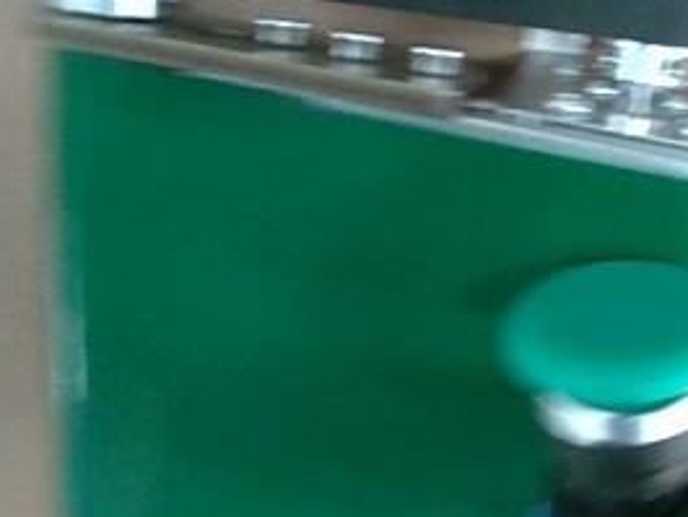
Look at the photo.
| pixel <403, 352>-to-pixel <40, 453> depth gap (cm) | 13 |
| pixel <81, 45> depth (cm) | 19 |
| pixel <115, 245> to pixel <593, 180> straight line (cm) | 9 |
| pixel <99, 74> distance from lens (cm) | 19 |
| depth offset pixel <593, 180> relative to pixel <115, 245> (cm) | -3 |
